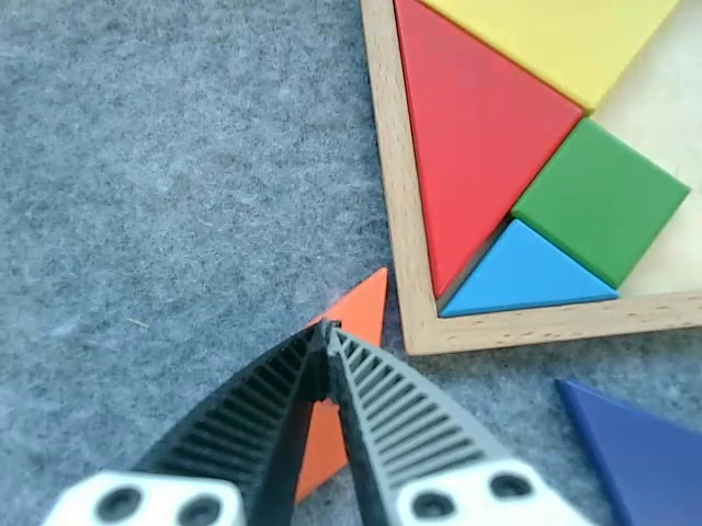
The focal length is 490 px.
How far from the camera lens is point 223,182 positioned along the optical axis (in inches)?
5.99

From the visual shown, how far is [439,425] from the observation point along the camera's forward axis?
0.089m

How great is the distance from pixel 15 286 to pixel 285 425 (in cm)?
10.7

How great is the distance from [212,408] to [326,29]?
0.124 m

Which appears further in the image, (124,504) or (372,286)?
(372,286)

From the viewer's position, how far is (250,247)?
14.8 centimetres

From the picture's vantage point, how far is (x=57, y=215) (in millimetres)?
153

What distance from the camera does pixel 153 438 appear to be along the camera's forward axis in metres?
0.139

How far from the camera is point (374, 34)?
149 mm

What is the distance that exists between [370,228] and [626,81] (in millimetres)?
89

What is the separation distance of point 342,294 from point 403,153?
0.144ft

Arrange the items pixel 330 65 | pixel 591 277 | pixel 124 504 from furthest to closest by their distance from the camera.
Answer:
pixel 330 65, pixel 591 277, pixel 124 504

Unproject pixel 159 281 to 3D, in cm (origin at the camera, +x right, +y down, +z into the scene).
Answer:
(-5.7, 0.5, 14.7)

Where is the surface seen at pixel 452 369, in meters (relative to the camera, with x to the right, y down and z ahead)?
(0.028, 0.030, 0.139)

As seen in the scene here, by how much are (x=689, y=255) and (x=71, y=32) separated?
204 mm

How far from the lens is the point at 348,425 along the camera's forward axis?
100mm

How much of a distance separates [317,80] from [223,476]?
0.395ft

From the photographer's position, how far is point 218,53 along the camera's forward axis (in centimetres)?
16.1

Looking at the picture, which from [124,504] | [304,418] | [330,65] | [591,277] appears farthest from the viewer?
[330,65]

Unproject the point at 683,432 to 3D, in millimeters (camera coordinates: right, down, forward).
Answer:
(84, 43, 126)

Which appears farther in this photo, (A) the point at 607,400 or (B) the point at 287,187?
(B) the point at 287,187

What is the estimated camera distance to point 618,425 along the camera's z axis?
0.417 ft
